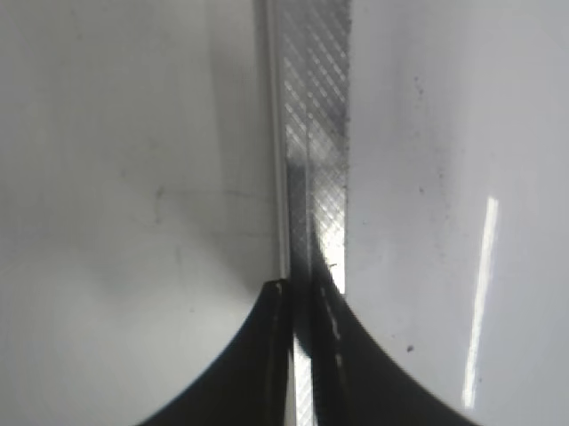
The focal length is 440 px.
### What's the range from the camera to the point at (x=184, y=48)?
The camera is 0.094 m from the point at (x=184, y=48).

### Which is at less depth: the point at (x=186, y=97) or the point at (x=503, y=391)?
The point at (x=186, y=97) sits closer.

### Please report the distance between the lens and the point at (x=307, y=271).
0.113 m, roughly.

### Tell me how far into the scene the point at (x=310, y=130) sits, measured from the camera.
About 0.103 m.

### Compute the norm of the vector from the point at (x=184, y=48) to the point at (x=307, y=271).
The distance is about 0.061 m.

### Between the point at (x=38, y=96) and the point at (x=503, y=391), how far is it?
0.160 m or so.

